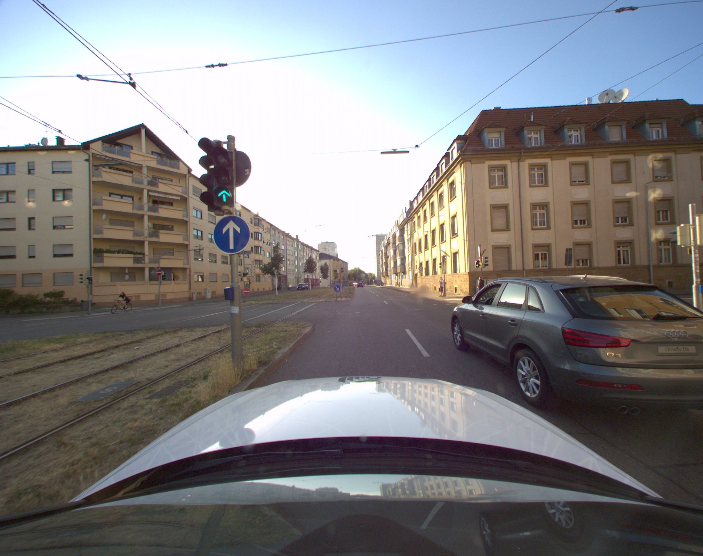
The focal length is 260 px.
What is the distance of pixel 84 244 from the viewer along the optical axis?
26252mm

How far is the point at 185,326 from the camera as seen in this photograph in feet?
31.4

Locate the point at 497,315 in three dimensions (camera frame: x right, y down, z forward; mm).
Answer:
(2149, 581, 4005)

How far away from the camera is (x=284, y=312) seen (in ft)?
43.2

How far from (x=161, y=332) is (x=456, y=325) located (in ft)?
29.3

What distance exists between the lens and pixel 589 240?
2153 cm

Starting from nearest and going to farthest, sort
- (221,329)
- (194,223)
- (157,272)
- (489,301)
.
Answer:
(489,301), (221,329), (157,272), (194,223)

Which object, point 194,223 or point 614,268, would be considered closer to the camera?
point 614,268

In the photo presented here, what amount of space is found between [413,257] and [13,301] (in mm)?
43604

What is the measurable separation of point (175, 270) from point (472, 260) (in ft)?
107

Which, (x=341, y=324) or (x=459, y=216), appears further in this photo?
(x=459, y=216)

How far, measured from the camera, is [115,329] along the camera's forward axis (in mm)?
9026

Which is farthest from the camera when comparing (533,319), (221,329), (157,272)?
(157,272)

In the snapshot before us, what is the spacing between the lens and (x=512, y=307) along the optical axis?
3788 millimetres

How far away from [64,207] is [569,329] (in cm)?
4004

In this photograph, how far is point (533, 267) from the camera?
21599mm

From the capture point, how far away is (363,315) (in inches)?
457

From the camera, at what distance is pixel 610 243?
2140cm

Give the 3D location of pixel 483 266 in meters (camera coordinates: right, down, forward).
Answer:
(9.48, -0.75, 19.54)

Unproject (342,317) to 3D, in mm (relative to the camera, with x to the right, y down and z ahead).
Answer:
(-576, 1688, 11056)

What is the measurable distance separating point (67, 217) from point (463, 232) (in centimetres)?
3834

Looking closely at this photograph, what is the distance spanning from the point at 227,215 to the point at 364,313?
8.98 metres

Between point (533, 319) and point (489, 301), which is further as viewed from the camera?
point (489, 301)
